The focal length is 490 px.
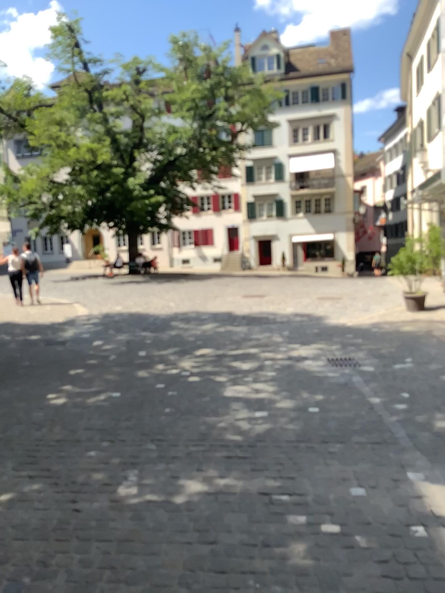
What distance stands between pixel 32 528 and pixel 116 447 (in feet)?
3.59

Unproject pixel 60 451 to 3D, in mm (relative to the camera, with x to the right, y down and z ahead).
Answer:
(-1195, 1150, 3590)

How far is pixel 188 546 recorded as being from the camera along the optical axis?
2.38 meters

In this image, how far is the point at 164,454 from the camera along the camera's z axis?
3.52 meters

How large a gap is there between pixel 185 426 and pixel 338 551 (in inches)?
76.7

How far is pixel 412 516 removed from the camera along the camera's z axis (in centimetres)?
261

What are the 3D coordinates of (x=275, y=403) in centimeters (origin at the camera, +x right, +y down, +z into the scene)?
(50, 103, 465)

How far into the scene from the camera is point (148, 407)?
455 centimetres

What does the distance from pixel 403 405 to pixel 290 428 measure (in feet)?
3.85

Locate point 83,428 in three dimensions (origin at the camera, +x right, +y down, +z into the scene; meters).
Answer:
(-1.15, 1.10, 4.04)

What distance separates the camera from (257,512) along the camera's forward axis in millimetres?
2695

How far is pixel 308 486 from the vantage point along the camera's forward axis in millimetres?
2982

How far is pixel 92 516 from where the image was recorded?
2.68 meters

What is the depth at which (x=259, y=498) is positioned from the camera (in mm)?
2852

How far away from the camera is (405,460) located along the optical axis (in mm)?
3295
